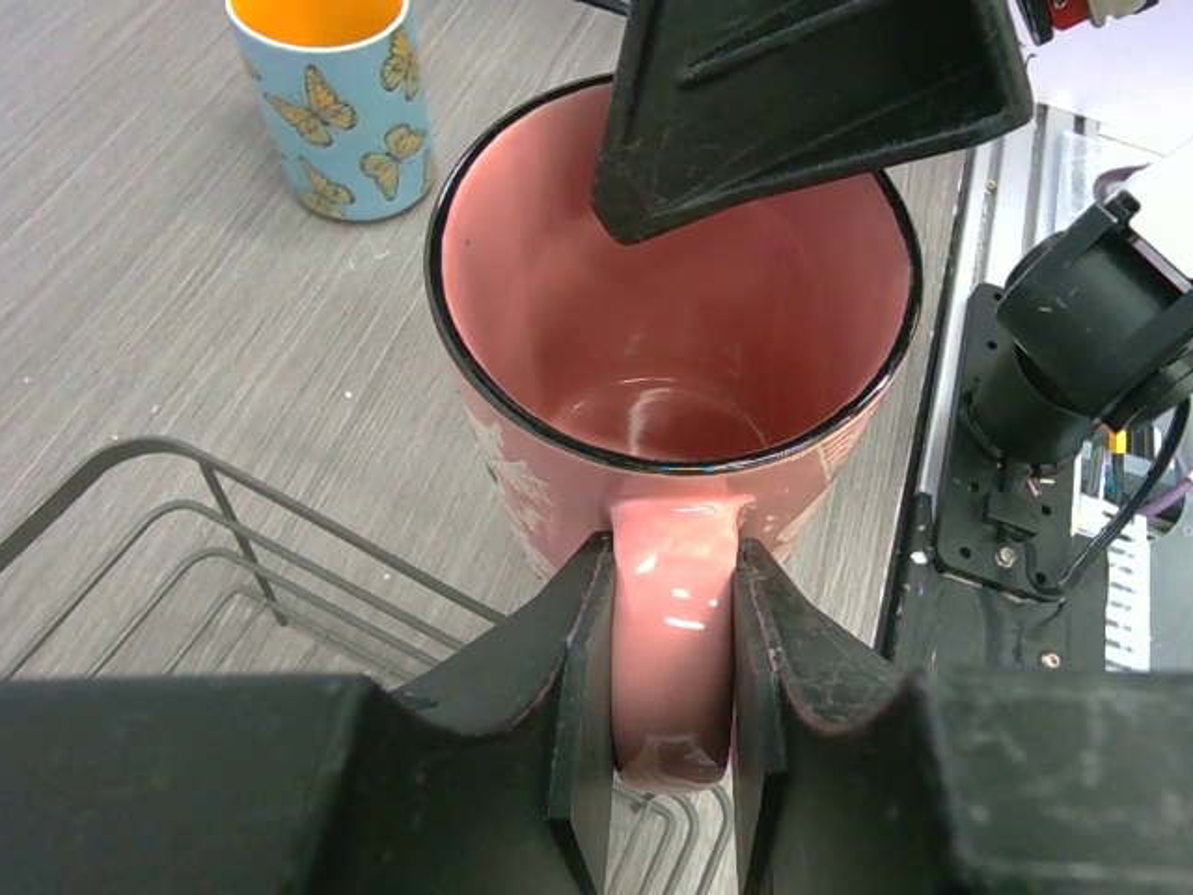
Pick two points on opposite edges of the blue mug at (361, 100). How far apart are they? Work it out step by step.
Physical span ~ 7.9 cm
Endpoints: (265, 115), (422, 92)
Span in the image = sqrt((422 - 265)**2 + (115 - 92)**2) = 159 px
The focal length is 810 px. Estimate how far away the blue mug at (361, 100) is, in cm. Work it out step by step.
Depth = focal length * physical span / span in the image = 810 * 7.9 / 159 = 40.2 cm
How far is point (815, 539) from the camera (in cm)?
41.0
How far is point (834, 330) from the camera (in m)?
0.168
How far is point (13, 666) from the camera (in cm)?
32.8
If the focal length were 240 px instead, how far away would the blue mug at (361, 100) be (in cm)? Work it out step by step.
Depth = focal length * physical span / span in the image = 240 * 7.9 / 159 = 11.9 cm
